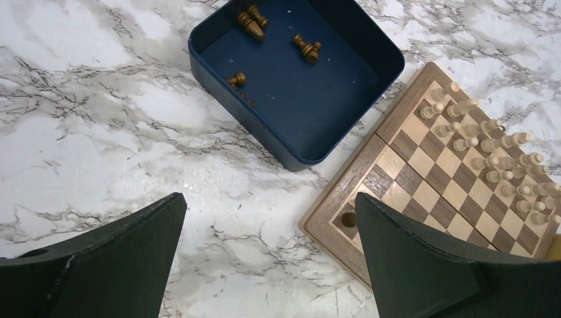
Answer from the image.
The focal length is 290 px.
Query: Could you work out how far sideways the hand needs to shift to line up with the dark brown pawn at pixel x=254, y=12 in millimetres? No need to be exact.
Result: left: 25
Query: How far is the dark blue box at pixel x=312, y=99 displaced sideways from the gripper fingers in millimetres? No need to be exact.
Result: right: 46
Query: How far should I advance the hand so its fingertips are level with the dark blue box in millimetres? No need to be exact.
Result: 209
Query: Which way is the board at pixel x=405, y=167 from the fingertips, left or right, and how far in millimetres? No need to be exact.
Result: right: 158
